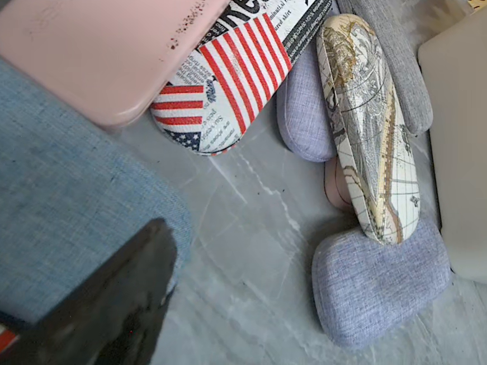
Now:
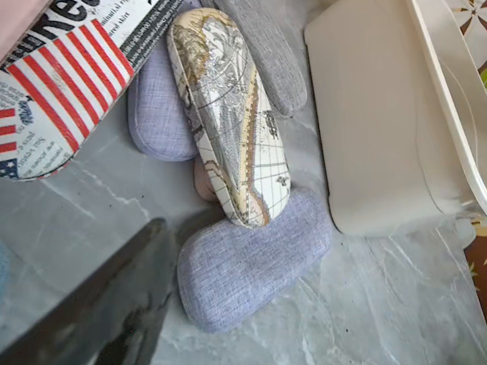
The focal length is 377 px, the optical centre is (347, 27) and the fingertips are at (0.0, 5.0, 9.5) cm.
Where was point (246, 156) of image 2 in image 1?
[385, 168]
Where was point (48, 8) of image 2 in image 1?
out of view
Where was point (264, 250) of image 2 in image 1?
[390, 272]
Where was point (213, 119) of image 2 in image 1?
[357, 124]
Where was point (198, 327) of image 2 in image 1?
[329, 337]
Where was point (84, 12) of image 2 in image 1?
[258, 5]
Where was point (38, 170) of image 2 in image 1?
[215, 146]
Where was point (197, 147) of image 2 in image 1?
[336, 151]
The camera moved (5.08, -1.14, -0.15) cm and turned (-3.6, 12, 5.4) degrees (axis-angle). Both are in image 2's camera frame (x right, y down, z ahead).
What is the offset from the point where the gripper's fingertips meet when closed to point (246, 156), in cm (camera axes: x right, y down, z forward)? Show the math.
In image 1: (385, 168)
Lens distortion: small
Without the rotation = (385, 168) rotated by (3.6, -12, -5.4) degrees = (318, 141)
Disparity in x = 318 - 246 = 72 px
Pixels from centre = 318 - 347 = -29 px
Depth = (focal length · move right - pixels from centre · move ahead) / disparity = (377 · 5.08 - (-29) · (-0.15)) / 72 = (1915.16 - 4.35) / 72 = 1910.81 / 72 = 26.5 cm
Right of the camera ≈ -7.1 cm
Down from the camera ≈ 8.5 cm
Offset = (right, down, depth) - fingertips = (-7.1, 8.5, 26.5) - (0.0, 5.0, 9.5) = (-7.1, 3.5, 17.0) cm
Is that point where the fingertips would close? no
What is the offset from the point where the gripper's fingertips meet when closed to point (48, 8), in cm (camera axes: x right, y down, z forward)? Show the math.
In image 1: out of view, so can't triangulate
Estimated depth ≈ 22.3 cm
Right of the camera = (x - centre x) · depth / focal length = (48 - 347) · 22.3 / 377 = -17.7 cm
Down from the camera = (y - centre y) · depth / focal length = (8 - 27) · 22.3 / 377 = -1.1 cm
Offset = (right, down, depth) - fingertips = (-17.7, -1.1, 22.3) - (0.0, 5.0, 9.5) = (-17.7, -6.1, 12.8) cm
Is that point where the fingertips would close? no
